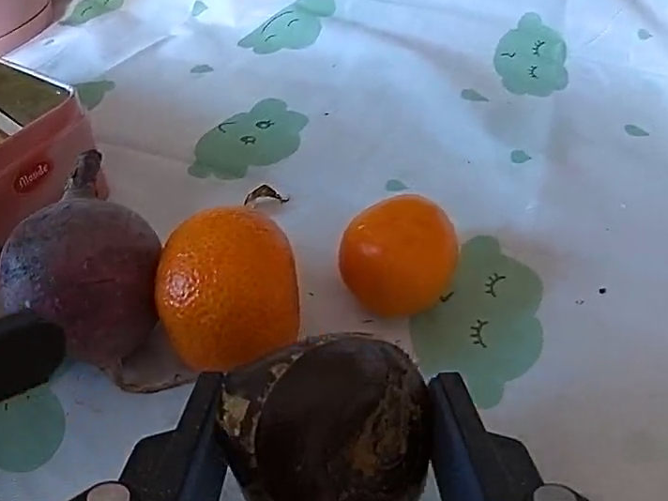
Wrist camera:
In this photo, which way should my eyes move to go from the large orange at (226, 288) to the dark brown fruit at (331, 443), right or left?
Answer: right
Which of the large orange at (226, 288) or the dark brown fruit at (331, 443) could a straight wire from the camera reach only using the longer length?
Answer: the large orange
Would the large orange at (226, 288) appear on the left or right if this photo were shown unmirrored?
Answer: left
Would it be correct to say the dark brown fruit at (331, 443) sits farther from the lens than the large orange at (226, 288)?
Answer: no
